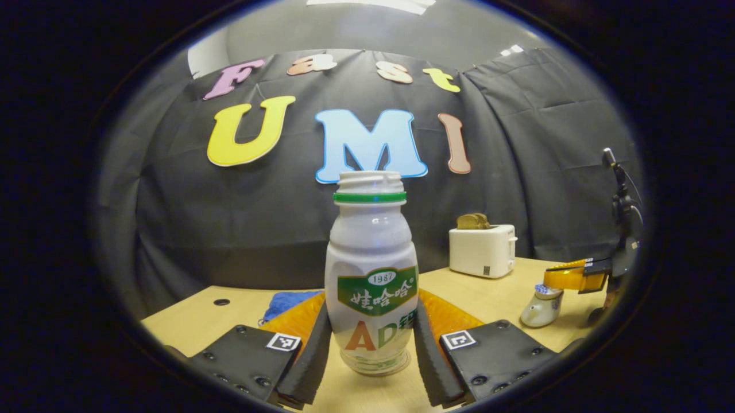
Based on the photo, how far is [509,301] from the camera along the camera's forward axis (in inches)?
10.66

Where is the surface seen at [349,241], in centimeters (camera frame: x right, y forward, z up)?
(-0.9, 8.8, -1.7)

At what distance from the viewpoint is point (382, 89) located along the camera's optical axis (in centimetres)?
62.9

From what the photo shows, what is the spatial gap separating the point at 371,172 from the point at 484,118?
1.099 metres

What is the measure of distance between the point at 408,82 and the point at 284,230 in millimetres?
898

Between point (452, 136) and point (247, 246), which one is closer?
point (247, 246)

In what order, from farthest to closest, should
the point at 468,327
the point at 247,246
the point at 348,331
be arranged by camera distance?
the point at 247,246 > the point at 348,331 > the point at 468,327

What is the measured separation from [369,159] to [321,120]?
24.5 cm

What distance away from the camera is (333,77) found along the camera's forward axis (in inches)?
23.54

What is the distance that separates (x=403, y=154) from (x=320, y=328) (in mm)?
624

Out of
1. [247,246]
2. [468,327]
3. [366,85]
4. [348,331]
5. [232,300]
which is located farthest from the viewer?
[366,85]

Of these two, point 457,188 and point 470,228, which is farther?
point 457,188

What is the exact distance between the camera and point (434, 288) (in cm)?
46.1

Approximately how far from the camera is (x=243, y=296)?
0.421 m

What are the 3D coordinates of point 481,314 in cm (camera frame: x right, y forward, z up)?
(23.3, 26.2, -24.5)

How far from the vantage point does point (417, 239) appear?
603 millimetres

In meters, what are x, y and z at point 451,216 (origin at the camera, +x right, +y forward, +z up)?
(0.313, 0.634, -0.028)

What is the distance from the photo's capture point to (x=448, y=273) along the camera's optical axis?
1.864ft

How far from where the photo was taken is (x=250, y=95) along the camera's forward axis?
529 mm

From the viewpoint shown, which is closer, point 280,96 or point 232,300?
point 232,300

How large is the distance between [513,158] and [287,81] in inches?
45.51

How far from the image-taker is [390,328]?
88 mm

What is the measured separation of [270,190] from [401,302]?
0.563m
